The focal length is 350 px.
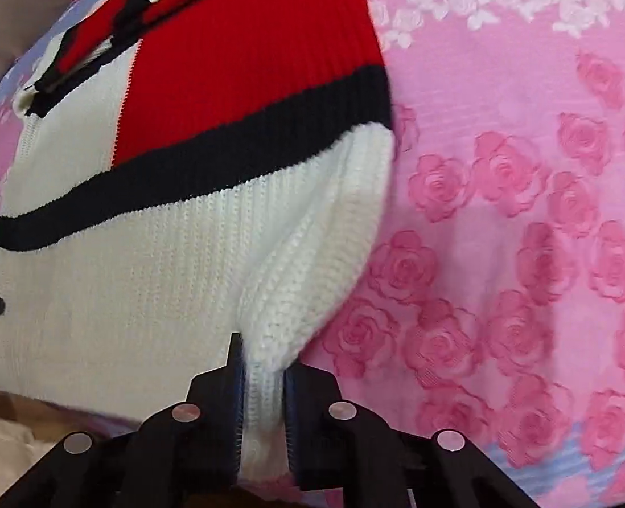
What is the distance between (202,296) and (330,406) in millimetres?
102

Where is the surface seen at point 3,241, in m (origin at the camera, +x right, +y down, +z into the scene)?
(-0.322, -0.015, 0.266)

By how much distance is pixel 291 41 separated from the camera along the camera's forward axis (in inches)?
7.13

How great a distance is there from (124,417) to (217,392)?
123 mm

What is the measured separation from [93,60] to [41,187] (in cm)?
15.0

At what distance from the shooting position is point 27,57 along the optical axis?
0.504 meters

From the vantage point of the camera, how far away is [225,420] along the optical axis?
2.99 inches

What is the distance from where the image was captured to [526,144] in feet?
0.419

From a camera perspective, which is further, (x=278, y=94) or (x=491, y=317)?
(x=278, y=94)

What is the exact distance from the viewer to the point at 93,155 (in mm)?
231

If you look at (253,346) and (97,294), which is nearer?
(253,346)

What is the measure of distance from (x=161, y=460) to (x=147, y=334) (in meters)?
0.129

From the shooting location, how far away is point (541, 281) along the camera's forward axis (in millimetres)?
115

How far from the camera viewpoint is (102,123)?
237 millimetres

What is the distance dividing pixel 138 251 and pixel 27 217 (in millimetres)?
188

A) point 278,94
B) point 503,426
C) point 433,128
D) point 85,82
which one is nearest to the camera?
point 503,426

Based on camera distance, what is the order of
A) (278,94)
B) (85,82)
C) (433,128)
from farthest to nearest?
(85,82), (278,94), (433,128)

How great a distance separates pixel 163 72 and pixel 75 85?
158mm

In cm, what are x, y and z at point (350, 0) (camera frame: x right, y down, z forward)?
(2.9, -15.4, 17.5)

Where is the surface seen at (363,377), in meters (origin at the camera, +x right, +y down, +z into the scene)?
(0.021, 0.048, 0.131)

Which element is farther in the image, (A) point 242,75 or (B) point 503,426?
(A) point 242,75

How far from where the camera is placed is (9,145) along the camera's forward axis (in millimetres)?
360

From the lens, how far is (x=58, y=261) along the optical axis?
0.219 m
